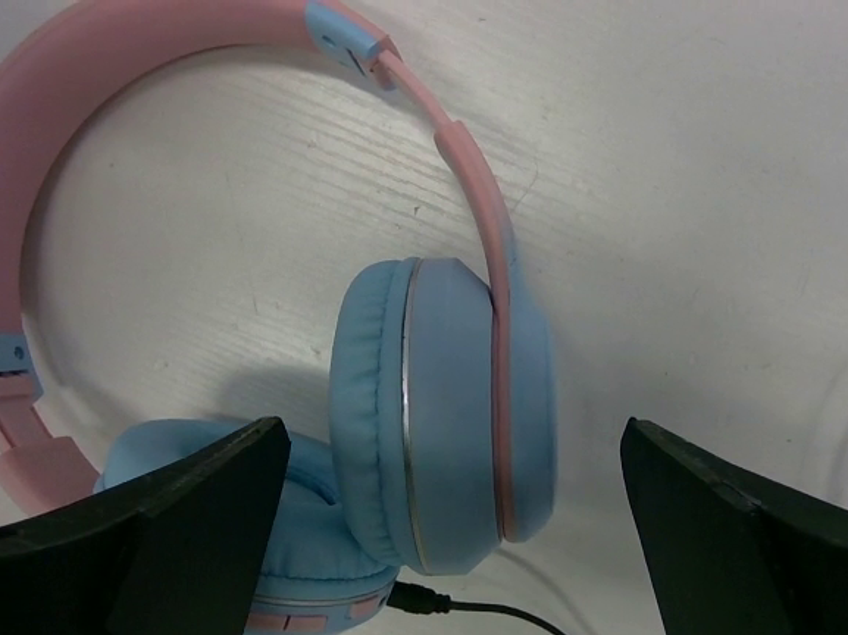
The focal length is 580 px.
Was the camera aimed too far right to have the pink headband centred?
yes

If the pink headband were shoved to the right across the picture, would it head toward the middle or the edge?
the middle

